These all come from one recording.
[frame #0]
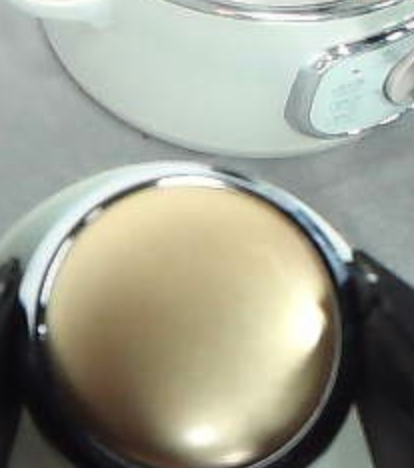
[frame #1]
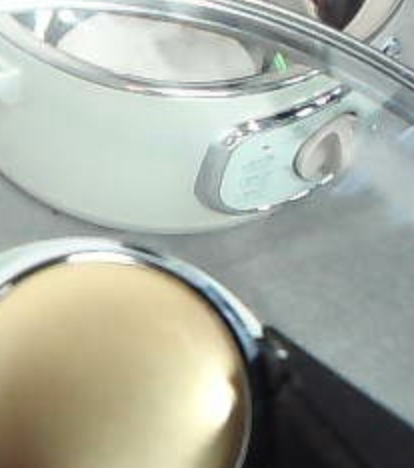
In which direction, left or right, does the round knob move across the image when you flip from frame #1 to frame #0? right
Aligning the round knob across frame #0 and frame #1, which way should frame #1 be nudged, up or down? up
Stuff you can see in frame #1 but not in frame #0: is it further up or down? up
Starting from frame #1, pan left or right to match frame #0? left
